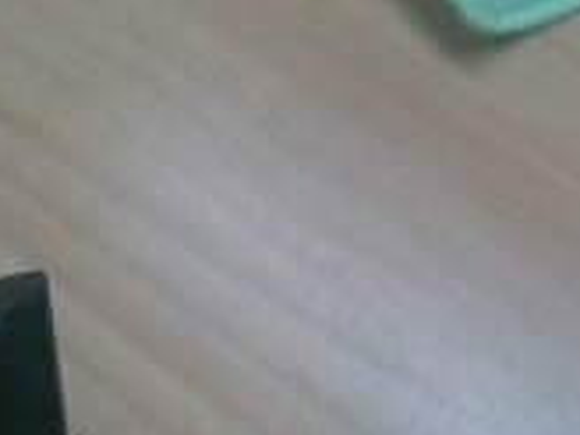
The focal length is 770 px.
Can you tell how far the point at 298,164 is from the camera (meters)? Use a full sentence. Answer: The point at 298,164 has a depth from the camera of 0.160m.
Can you tell how far the point at 76,175 is from the camera (meters)? Use a full sentence. Answer: The point at 76,175 has a depth from the camera of 0.167m.
Can you tell how far the point at 72,348 is from the camera (meters)? Use a full sentence. Answer: The point at 72,348 has a depth from the camera of 0.147m.
Can you tell how far the point at 376,366 is from the camera (meters)? Use a full sentence. Answer: The point at 376,366 has a depth from the camera of 0.135m.
Can you tell how far the point at 358,199 is from the camera (meters)? Use a full sentence. Answer: The point at 358,199 has a depth from the camera of 0.153m.
Can you tell how far the point at 217,401 is from the camera (meters)? Use a full sentence. Answer: The point at 217,401 has a depth from the camera of 0.137m.
How far away does the point at 8,1 sit from the point where this was shot (meters)? Use a full sentence. Answer: Measured from the camera, the point at 8,1 is 0.198m away.
